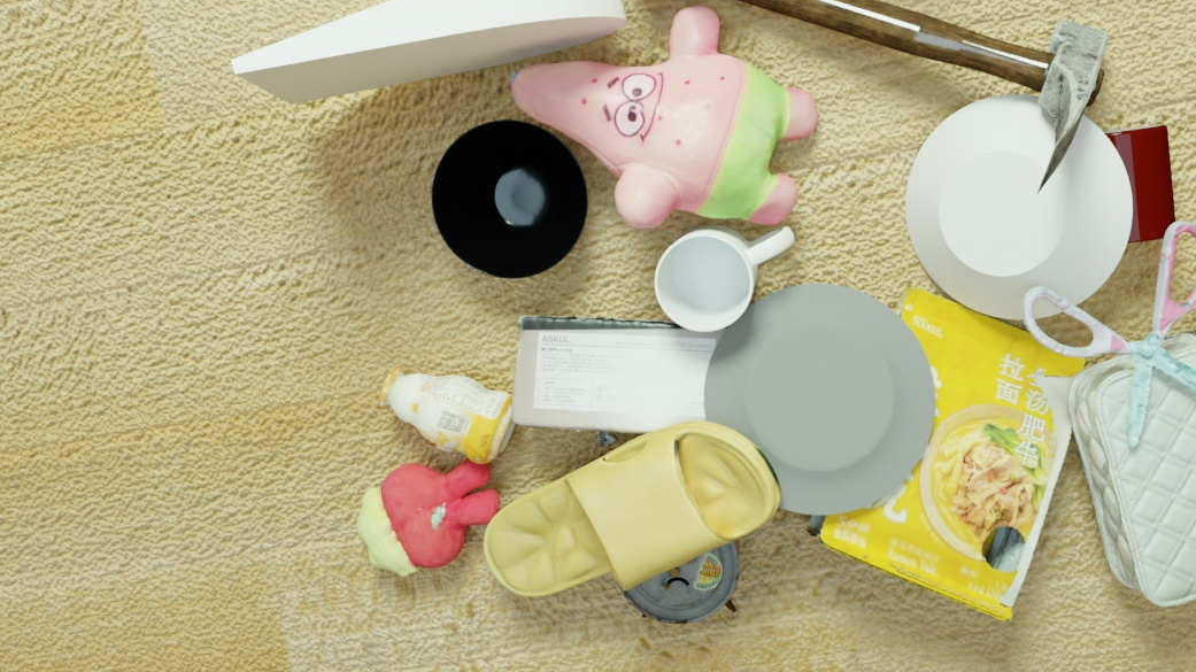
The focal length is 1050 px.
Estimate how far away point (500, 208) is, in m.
0.821
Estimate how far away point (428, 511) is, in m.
0.865
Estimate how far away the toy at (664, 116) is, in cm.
80.6
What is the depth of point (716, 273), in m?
0.786
